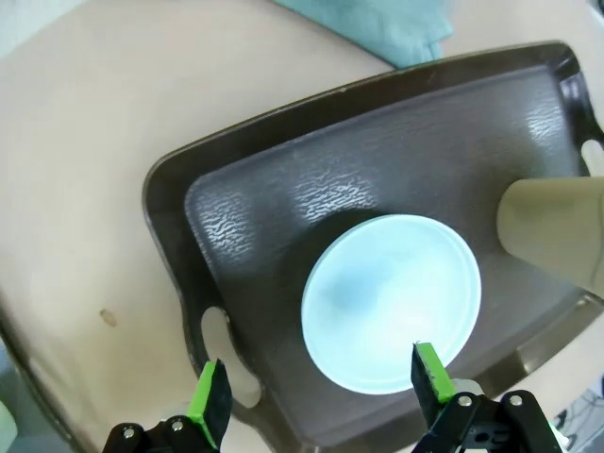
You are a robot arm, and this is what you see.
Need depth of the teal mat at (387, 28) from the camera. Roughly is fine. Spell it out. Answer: twenty-one centimetres
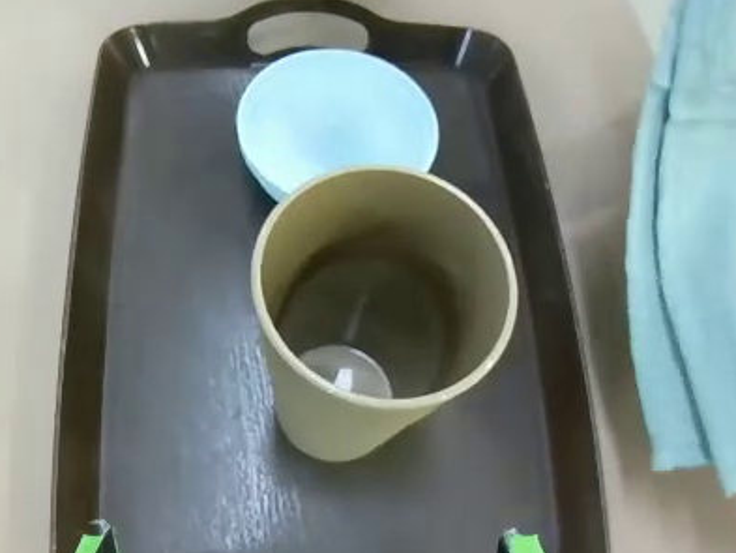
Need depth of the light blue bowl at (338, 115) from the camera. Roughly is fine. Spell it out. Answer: thirty-eight centimetres
